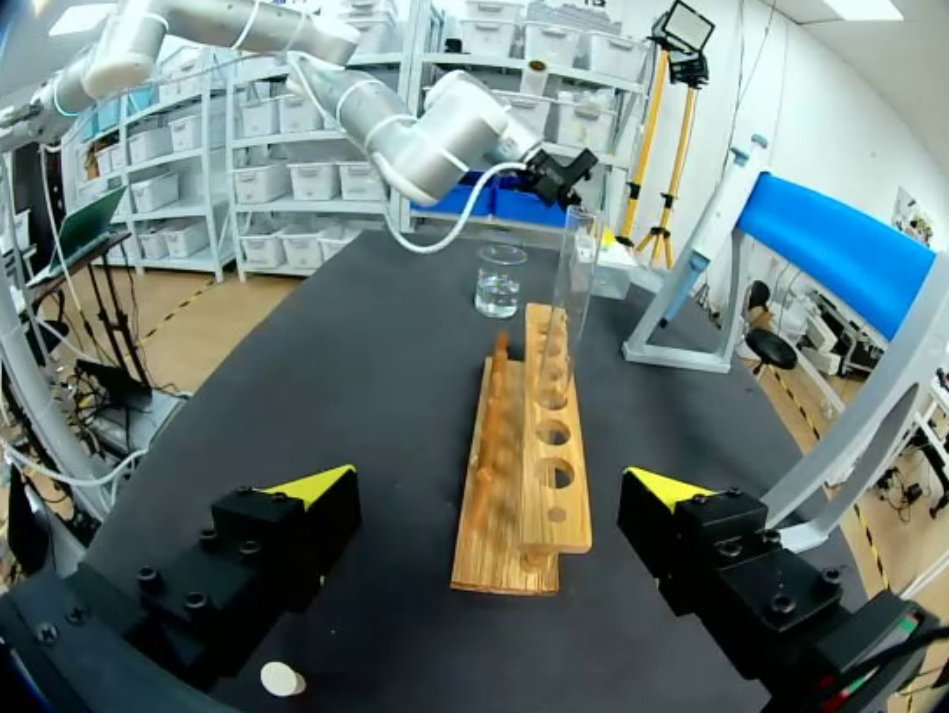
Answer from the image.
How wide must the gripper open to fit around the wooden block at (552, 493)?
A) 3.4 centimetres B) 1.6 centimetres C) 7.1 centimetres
A)
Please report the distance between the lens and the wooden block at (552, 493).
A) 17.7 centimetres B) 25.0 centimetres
A)
